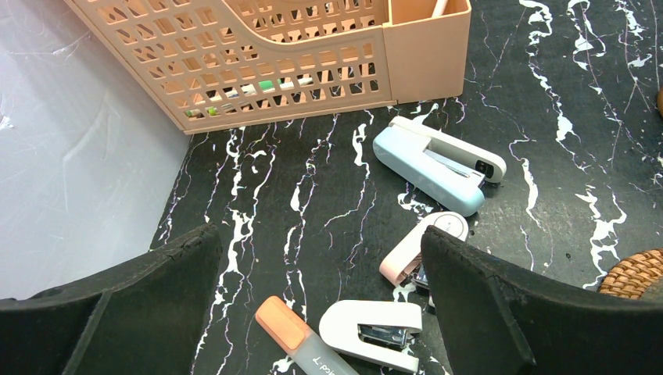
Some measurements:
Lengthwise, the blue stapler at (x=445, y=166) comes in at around 9.3 cm.
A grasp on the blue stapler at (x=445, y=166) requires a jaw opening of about 5.0 cm.
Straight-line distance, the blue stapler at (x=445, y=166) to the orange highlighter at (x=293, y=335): 17.1 cm.
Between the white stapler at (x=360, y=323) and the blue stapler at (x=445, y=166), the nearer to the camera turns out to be the white stapler.
